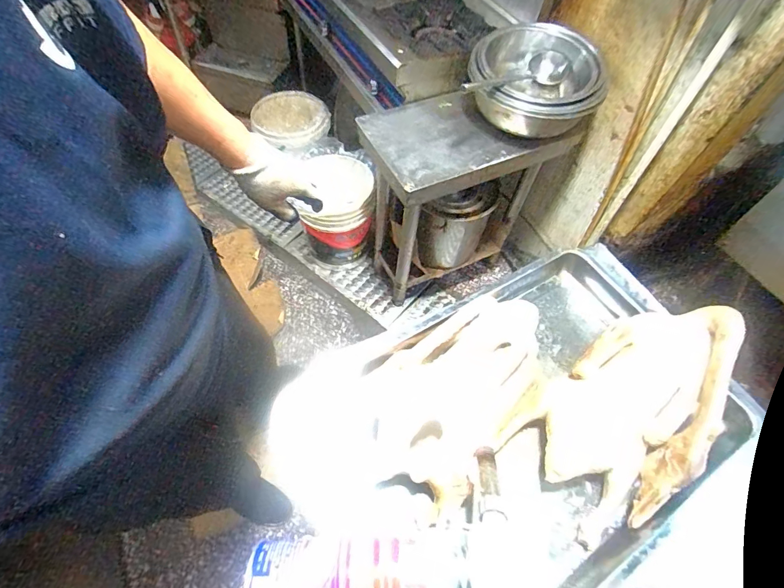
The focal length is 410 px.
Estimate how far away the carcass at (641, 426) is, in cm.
58.0
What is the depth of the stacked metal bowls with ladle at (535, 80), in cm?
112.3
